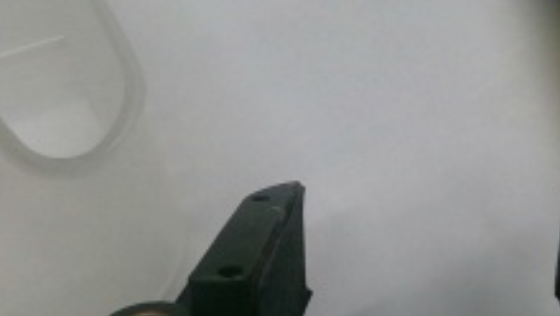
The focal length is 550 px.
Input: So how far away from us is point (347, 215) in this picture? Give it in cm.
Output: 13.3 centimetres from the camera.
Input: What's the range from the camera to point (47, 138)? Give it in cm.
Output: Looks like 16.7 centimetres.
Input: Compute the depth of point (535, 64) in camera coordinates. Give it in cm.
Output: Maybe 15.8 centimetres.
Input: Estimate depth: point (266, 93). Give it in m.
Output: The depth is 0.166 metres.
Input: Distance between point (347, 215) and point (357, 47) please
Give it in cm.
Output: ~6.4 centimetres
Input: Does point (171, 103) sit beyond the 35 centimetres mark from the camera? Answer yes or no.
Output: No.
